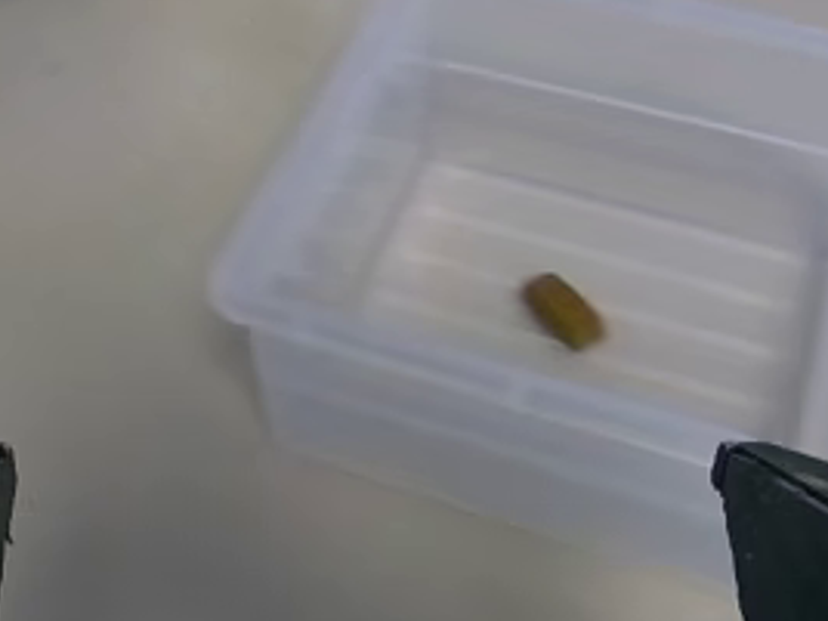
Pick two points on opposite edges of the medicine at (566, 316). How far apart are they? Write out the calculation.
Actual size ≈ 1.9 cm
Opposite edges: (530, 280), (596, 345)
Size in the image = √((596 − 530)² + (345 − 280)²) = 93 px
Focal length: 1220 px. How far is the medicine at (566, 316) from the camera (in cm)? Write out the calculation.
Distance = focal length × actual size / size in the image = 1220 × 1.9 / 93 = 24.9 cm
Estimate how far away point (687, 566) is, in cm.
20.6
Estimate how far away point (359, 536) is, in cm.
21.5
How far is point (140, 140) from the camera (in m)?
0.283
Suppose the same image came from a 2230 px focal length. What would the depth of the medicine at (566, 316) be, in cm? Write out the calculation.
Distance = focal length × actual size / size in the image = 2230 × 1.9 / 93 = 45.6 cm
